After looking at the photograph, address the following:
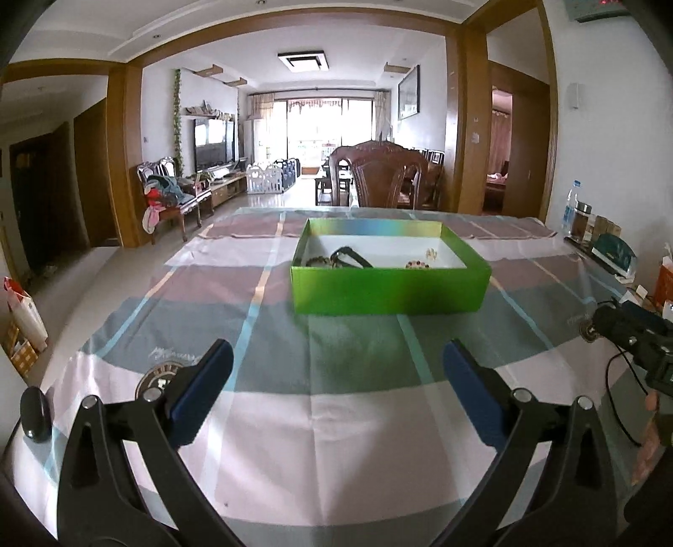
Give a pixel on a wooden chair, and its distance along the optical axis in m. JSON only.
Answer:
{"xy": [381, 177], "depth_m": 1.096}

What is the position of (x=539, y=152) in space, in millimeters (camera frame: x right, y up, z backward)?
(2424, 1370, -2158)

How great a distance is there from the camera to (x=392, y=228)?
49.6cm

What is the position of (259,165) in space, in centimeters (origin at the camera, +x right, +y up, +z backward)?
(-158.8, 207.7, -483.4)

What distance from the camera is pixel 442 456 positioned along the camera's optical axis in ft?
0.538

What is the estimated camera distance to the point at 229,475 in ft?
0.474

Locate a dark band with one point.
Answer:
[353, 255]

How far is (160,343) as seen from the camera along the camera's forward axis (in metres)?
0.271

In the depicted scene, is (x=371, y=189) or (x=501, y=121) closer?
(x=371, y=189)

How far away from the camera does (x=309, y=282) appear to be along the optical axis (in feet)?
1.047

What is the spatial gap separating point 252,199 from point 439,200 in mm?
3212

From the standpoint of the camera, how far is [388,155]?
106.6cm

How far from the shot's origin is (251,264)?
1.553ft

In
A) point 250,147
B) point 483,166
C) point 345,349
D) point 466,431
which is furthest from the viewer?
point 250,147

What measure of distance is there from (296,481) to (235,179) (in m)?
4.839

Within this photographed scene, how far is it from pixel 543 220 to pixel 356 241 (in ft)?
4.058

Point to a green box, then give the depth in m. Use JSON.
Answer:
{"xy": [389, 291], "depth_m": 0.326}

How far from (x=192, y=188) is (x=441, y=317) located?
11.481 feet

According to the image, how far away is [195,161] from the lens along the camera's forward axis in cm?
358.7

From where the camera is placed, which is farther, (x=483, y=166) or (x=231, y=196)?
(x=231, y=196)
